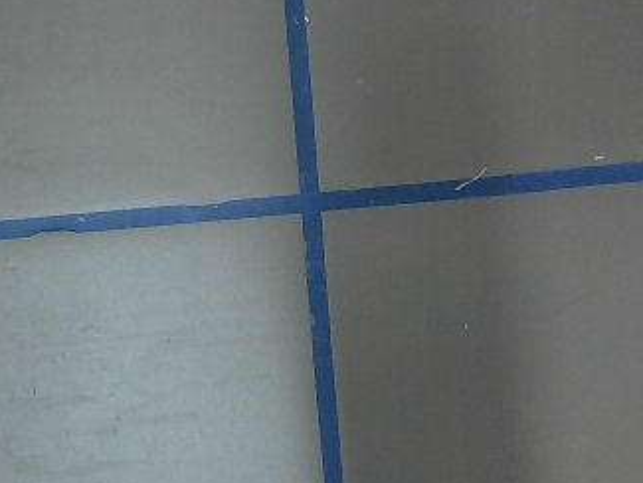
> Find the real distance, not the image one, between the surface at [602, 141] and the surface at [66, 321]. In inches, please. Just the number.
11.3
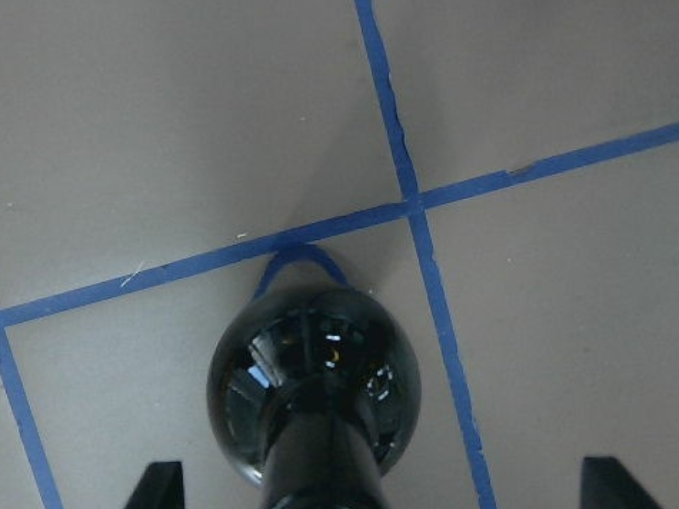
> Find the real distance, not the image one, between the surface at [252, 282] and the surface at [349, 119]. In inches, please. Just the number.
4.1
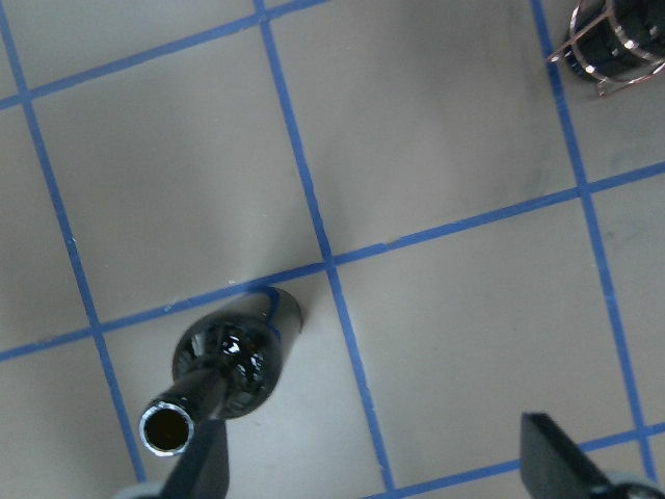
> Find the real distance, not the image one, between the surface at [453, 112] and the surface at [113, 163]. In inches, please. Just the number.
12.9
